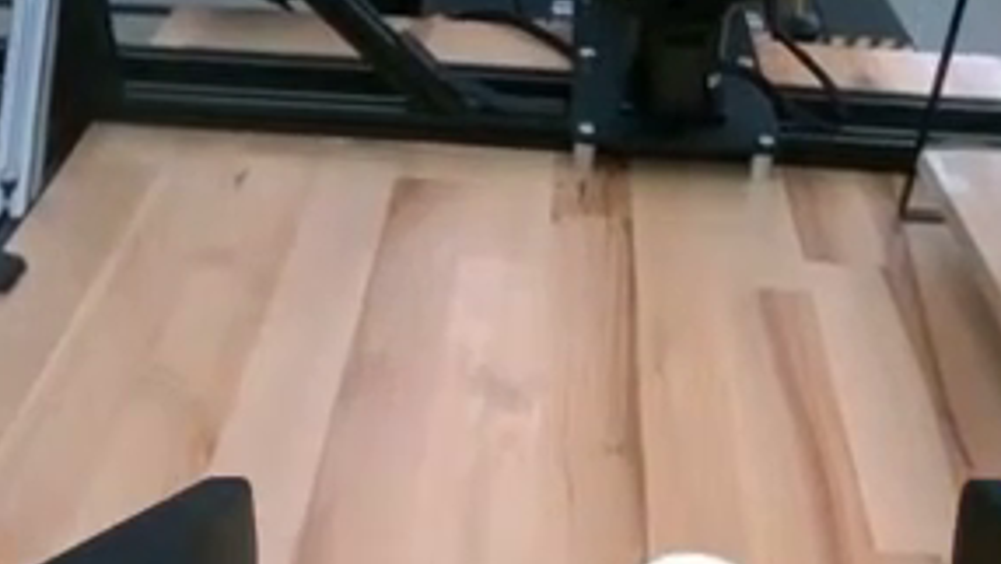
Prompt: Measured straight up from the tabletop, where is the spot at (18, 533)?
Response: 0.0 cm

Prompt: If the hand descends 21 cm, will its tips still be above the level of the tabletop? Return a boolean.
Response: true

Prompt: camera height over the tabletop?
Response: 35.4 cm

